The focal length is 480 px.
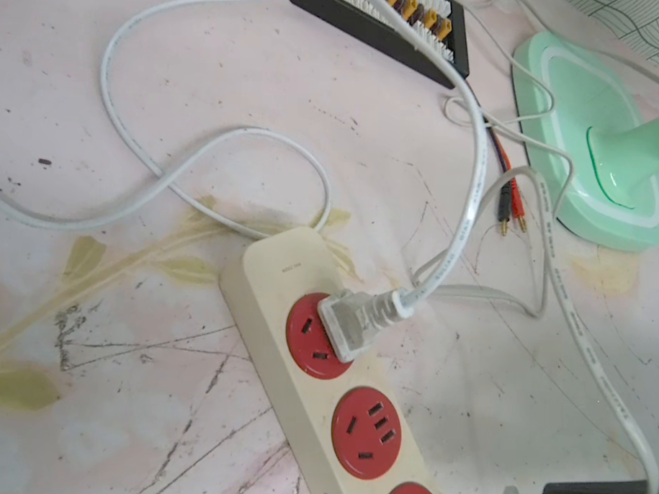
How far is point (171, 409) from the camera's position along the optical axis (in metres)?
0.204

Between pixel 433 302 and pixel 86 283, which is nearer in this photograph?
pixel 86 283

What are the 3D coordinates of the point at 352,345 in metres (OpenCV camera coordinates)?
(0.010, 0.040, 0.208)

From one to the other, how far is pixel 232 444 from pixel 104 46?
18.7 cm

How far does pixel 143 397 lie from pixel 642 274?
0.452 meters

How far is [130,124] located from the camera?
9.35 inches

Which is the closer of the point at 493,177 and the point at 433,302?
the point at 433,302

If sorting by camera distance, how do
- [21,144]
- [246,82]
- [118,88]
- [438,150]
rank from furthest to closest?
[438,150]
[246,82]
[118,88]
[21,144]

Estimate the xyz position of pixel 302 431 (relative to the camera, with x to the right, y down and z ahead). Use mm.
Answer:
(-12, 77, 211)

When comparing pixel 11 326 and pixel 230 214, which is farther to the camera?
pixel 230 214

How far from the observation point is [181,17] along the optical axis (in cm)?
27.4

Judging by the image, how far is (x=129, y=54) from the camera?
0.821 feet

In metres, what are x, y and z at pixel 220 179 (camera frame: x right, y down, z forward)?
(-0.056, -0.032, 0.253)

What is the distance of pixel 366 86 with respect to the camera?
334mm

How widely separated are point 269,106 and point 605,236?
0.307 meters

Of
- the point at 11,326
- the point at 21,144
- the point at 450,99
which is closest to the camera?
the point at 11,326

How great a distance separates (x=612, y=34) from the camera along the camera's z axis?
1.998 ft

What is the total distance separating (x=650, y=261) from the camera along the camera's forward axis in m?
0.468

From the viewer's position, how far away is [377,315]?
0.634 ft

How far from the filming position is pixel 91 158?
223mm

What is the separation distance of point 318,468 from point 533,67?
1.209ft

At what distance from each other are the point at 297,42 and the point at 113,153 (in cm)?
14.1

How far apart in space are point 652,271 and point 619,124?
5.49 inches
